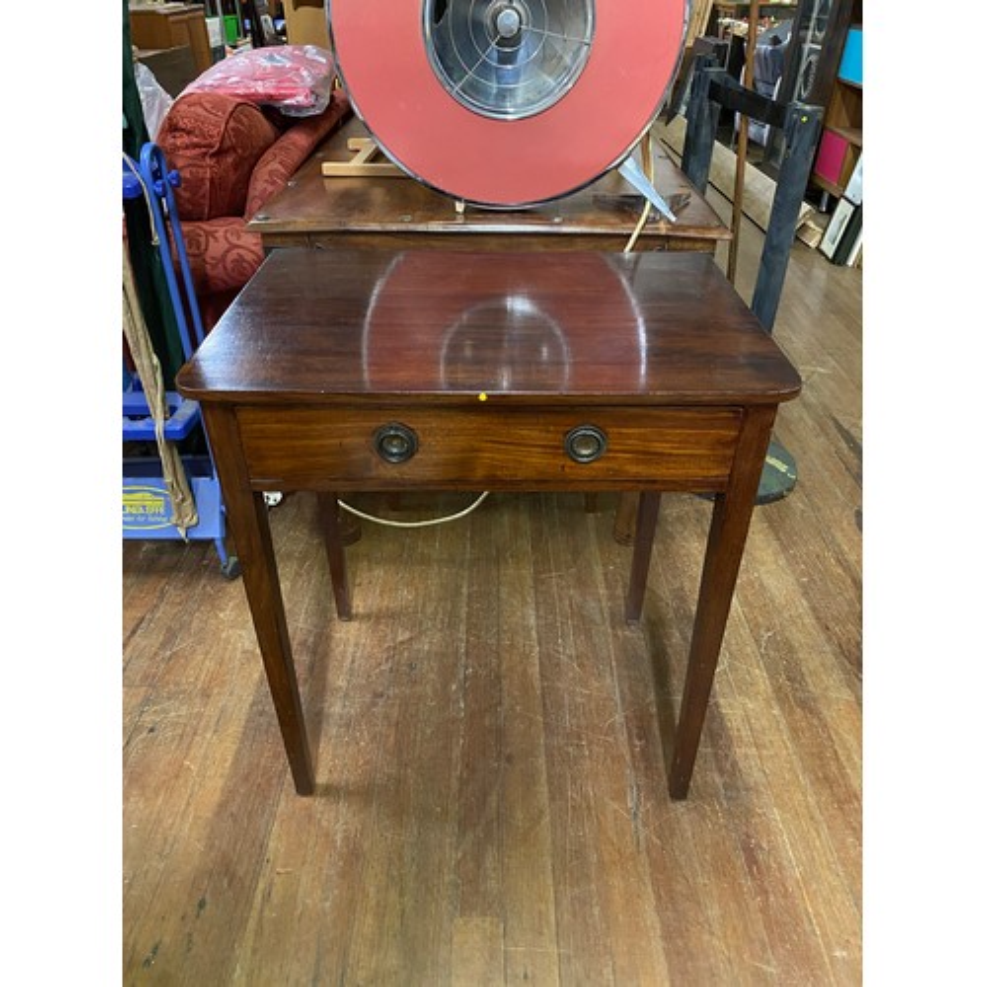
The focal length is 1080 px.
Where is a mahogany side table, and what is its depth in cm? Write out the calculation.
Pixel: (492, 409)
Opposite edges: (178, 385), (776, 409)
Size in pixels = sqrt((776 - 178)**2 + (409 - 385)**2) = 598 px
Actual size ~ 75.2 cm
Depth = focal length * actual size / size in pixels = 1080 * 75.2 / 598 = 135.8 cm
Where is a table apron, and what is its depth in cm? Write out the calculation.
Pixel: (490, 447)
Opposite edges: (241, 447), (735, 447)
Size in pixels = 735 - 241 = 494 px
Actual size ~ 61.3 cm
Depth = focal length * actual size / size in pixels = 1080 * 61.3 / 494 = 134.0 cm
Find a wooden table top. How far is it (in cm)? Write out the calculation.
Pixel: (492, 332)
Opposite edges: (214, 332), (770, 338)
Size in pixels = sqrt((770 - 214)**2 + (338 - 332)**2) = 556 px
Actual size ~ 72.1 cm
Depth = focal length * actual size / size in pixels = 1080 * 72.1 / 556 = 140.1 cm
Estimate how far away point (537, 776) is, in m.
1.75
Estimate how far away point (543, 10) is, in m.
1.58
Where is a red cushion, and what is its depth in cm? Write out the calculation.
Pixel: (214, 151)
Opposite edges: (206, 218), (220, 95)
Size in pixels = sqrt((220 - 206)**2 + (218 - 95)**2) = 124 px
Actual size ~ 26.2 cm
Depth = focal length * actual size / size in pixels = 1080 * 26.2 / 124 = 228.2 cm
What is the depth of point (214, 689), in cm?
189.1
